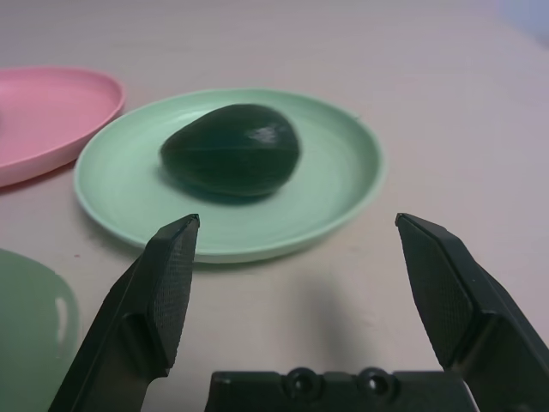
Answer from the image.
1. Which one is less deep in the scene, the spot at (150, 232) or the spot at (184, 52)?
The spot at (150, 232)
2. Given the spot at (439, 208) and the spot at (111, 371), return the one farther from the camera.
The spot at (439, 208)
3. Compute the depth of the spot at (308, 193) in camera coordinates. Round it. Spell it out.
Twenty-one centimetres
4. How far into the scene is the spot at (396, 209), counting from the camera? Round it. Spell it out.
Twenty centimetres
5. For this image, determine the depth of the spot at (31, 212). Round it. Spell it out.
Twenty centimetres
6. Calculate the distance from the spot at (439, 208) to the spot at (396, 209). Round it. Spell it out.
Three centimetres
